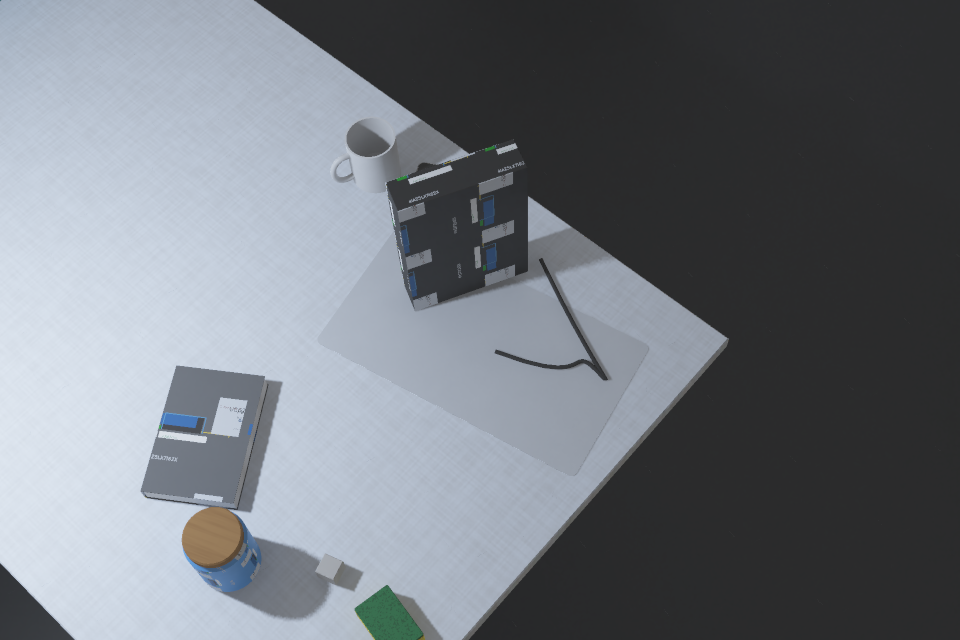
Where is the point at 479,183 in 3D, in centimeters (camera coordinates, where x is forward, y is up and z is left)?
(170.7, 18.6, 0.1)

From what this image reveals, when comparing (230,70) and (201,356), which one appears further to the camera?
(230,70)

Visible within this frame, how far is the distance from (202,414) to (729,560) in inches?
48.98

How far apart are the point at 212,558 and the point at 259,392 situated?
296 mm

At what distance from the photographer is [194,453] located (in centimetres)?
181.8

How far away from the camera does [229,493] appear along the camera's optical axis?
5.863 ft

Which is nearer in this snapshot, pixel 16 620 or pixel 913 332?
pixel 16 620

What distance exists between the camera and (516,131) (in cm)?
312.0

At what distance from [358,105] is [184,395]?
0.596 m

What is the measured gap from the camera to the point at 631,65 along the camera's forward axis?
3202mm

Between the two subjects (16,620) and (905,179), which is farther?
(905,179)

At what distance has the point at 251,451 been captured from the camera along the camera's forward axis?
184.6 cm

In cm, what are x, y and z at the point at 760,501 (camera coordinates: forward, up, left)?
(265.3, -38.4, -59.3)

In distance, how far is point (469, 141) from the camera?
3.111 m

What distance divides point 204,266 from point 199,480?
0.375 m

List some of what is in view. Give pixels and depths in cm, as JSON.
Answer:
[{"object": "book", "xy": [205, 437], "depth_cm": 182.9}, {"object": "box", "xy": [461, 224], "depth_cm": 177.8}]

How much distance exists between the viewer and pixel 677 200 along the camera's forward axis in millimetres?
3009

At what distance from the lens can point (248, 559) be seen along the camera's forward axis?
1.698 m
